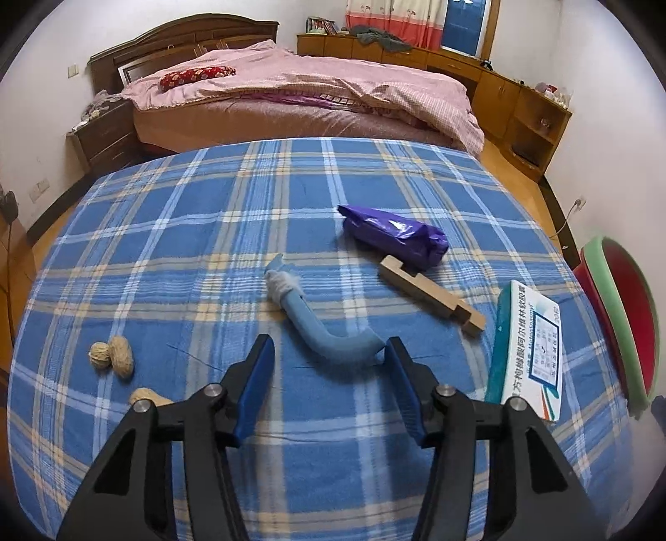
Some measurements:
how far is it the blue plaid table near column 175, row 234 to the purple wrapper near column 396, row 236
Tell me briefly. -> Roughly 163 mm.
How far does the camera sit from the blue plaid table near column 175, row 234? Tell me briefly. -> Estimated at 173 mm.
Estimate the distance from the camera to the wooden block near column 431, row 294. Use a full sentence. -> The camera is 141 mm from the wooden block near column 431, row 294.
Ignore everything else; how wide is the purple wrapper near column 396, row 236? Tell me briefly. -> Roughly 26 mm.
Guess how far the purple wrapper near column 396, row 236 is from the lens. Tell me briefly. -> Maybe 153 mm.
